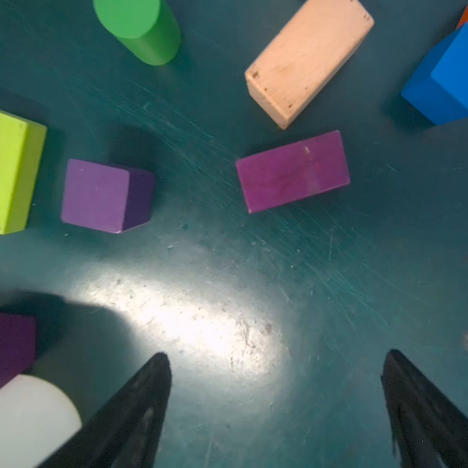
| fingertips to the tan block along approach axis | 7.9 cm |
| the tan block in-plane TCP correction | Right 1.6 cm; up 9.6 cm |
